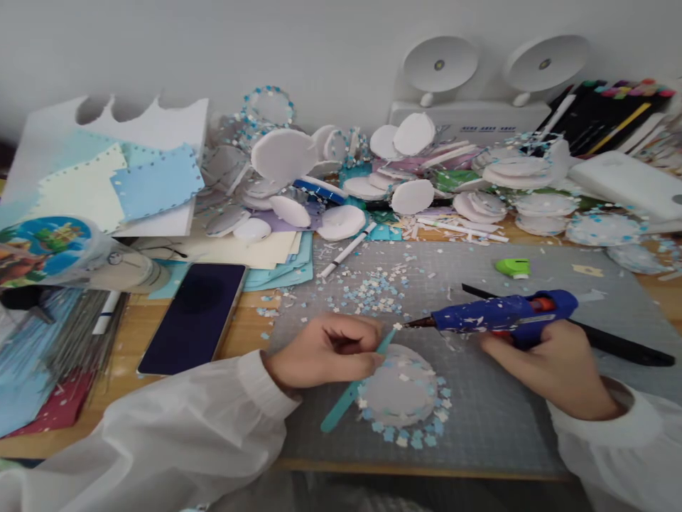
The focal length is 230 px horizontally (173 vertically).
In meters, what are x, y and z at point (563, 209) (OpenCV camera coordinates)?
(0.276, -0.077, 0.271)

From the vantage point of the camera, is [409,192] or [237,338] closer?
[237,338]

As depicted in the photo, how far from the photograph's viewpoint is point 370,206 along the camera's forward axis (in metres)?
0.335

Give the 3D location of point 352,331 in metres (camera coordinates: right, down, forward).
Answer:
(0.010, 0.084, 0.191)

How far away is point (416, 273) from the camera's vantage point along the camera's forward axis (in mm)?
293

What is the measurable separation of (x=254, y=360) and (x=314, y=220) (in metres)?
0.242

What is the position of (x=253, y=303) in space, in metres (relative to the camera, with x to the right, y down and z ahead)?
(-0.108, 0.078, 0.283)

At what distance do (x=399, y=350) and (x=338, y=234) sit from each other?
198 millimetres

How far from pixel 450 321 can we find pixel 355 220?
207 millimetres

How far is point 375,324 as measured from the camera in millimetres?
202

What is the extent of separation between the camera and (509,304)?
0.162 m

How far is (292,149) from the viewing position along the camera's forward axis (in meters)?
0.260

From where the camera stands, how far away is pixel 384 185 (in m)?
0.362

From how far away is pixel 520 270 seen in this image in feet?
0.874

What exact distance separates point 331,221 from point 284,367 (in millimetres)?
243

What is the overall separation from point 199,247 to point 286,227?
0.406 ft

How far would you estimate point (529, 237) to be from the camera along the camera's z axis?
1.066 ft

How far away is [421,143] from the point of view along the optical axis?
312 mm

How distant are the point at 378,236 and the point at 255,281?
18.7 centimetres

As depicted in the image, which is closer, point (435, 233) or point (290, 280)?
point (290, 280)
